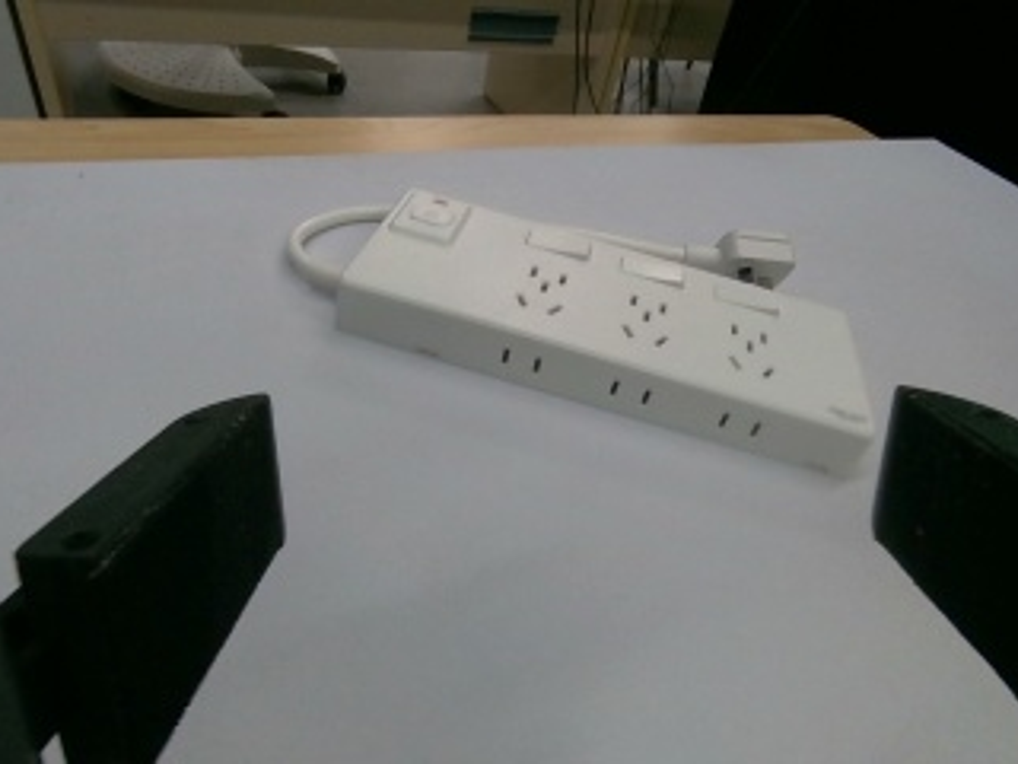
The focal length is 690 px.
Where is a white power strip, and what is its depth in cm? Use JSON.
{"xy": [536, 304], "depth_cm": 27.8}
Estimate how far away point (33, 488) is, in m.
0.205
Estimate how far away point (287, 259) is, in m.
0.310
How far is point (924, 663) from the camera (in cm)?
21.7
